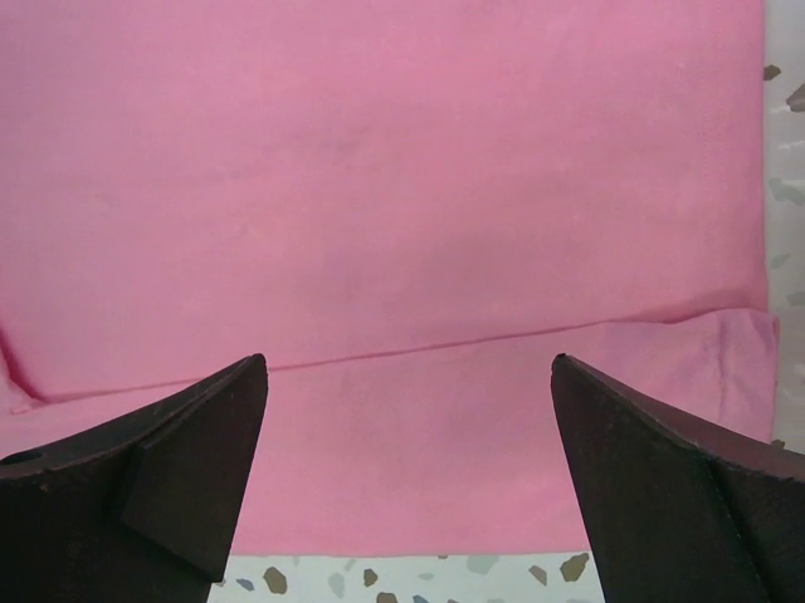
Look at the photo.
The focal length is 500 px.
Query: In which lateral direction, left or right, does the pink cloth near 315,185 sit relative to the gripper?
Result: left
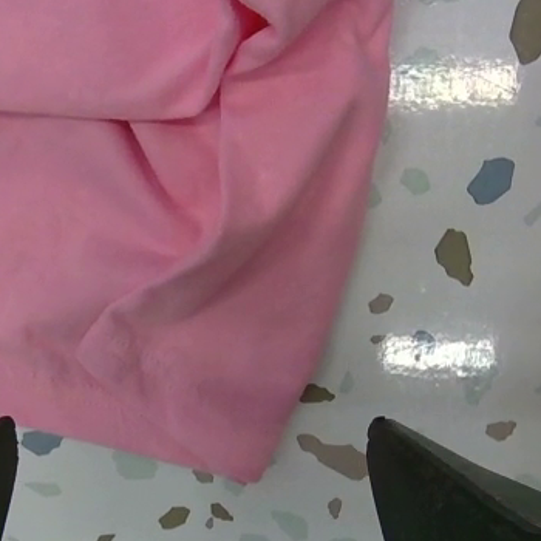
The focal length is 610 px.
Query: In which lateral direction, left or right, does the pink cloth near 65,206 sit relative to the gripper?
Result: left
